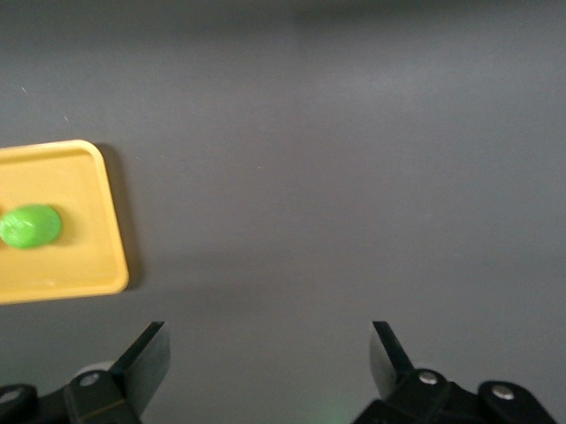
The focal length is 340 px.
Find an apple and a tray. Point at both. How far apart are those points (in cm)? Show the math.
Apple: at (31, 226), depth ≈ 53.7 cm
Tray: at (89, 266), depth ≈ 61.2 cm
Offset in the image plane ≈ 9.0 cm
Depth offset = 61.2 − 53.7 = 7.5 cm
Total distance = √(offset in the image plane² + depth offset²) = √(9.0² + 7.5²) = 11.7 cm
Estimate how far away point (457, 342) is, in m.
0.611
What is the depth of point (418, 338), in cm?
61.3
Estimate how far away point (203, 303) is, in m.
0.618
